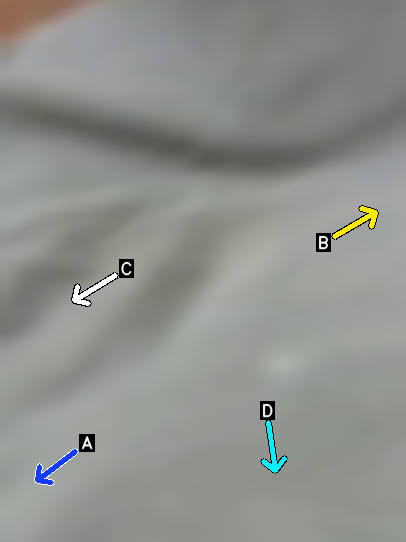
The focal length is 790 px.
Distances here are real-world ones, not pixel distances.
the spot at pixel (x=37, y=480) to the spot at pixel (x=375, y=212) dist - 4.5 in.
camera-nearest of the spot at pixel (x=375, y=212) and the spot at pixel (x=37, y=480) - The spot at pixel (x=37, y=480).
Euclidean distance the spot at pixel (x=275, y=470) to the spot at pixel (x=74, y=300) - 3.2 in.
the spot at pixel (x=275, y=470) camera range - 6.6 in.
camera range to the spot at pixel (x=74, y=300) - 8.7 in.
